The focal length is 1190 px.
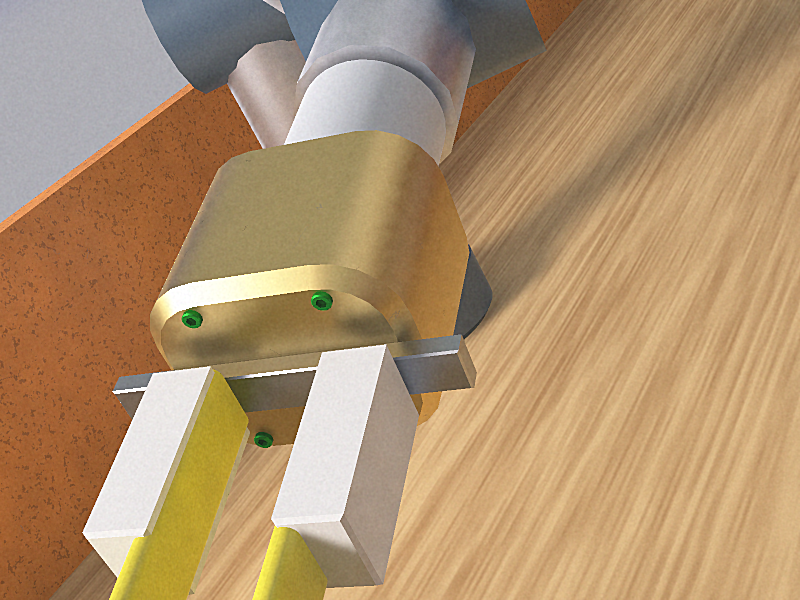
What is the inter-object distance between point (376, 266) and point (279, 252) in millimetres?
24

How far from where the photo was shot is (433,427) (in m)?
0.546

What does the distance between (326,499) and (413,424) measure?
4.5cm

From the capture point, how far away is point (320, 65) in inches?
14.28

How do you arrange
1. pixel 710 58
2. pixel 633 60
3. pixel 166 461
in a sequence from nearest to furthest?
pixel 166 461 < pixel 710 58 < pixel 633 60

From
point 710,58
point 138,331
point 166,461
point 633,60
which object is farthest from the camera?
point 633,60

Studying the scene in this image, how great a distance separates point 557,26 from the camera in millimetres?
1089

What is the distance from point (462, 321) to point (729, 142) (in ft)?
0.644

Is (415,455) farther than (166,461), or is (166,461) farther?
(415,455)

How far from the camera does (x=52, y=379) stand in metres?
0.597

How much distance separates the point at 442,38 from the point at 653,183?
328 mm

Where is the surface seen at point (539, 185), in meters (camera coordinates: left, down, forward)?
(-0.088, -0.073, 0.756)

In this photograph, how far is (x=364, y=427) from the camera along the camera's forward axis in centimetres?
25.2

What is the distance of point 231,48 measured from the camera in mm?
555

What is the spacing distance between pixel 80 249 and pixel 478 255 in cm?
22.7

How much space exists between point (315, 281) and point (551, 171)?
20.29 inches

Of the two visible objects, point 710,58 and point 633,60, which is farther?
point 633,60

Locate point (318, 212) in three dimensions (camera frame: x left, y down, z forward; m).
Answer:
(0.020, -0.021, 0.288)

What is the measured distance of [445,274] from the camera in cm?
30.6

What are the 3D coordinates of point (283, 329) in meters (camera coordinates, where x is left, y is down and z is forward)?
(0.028, 0.007, 0.282)

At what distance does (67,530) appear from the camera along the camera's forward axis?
0.590 metres

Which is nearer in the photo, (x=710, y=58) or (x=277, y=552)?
(x=277, y=552)

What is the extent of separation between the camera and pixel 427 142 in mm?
345
